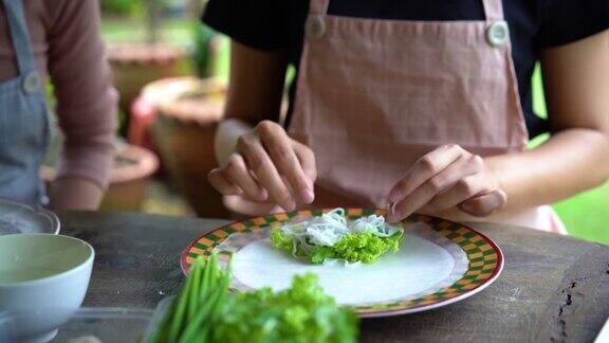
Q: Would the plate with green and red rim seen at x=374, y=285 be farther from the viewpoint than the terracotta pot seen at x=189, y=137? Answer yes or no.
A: no
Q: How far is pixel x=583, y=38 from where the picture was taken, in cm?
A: 138.4 centimeters
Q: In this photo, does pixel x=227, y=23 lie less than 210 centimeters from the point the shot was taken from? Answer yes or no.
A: yes
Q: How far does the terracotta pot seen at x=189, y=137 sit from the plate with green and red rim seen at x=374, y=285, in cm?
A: 163.5 centimeters
